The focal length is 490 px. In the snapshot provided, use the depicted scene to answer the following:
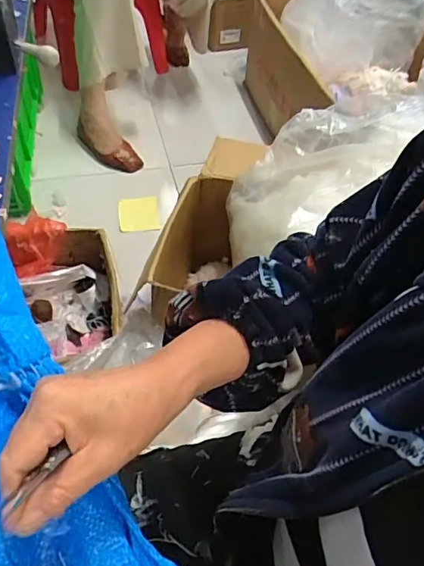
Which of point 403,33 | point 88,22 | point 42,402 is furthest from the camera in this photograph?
point 403,33

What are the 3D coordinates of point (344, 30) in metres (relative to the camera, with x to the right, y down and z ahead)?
(0.321, -0.609, 1.205)

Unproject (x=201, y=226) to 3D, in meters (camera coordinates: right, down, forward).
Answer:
(-0.023, -0.115, 1.018)

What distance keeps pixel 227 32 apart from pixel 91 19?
0.728m

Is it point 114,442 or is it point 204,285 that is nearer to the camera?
point 114,442

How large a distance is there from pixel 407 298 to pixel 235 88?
62.29 inches

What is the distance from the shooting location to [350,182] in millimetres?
699

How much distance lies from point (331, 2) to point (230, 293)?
44.88 inches

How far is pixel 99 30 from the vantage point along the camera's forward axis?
118.4 centimetres

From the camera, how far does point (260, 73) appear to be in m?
1.522

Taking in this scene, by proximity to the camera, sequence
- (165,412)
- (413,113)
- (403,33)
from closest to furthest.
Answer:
(165,412) < (413,113) < (403,33)

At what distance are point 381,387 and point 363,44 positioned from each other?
1206mm

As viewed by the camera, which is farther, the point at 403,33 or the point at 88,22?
the point at 403,33

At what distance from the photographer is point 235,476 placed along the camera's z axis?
0.458 m

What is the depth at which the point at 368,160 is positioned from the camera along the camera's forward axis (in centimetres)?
70.9

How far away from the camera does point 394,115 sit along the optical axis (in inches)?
29.30

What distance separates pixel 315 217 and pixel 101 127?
3.131ft

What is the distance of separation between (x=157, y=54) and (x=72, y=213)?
71.1cm

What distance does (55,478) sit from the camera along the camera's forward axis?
0.870 feet

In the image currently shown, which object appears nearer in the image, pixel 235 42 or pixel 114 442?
pixel 114 442

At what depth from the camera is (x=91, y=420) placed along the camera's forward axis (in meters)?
0.268

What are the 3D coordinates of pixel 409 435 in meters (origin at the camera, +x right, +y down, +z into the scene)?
(0.100, 0.077, 0.250)

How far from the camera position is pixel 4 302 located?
1.125 ft
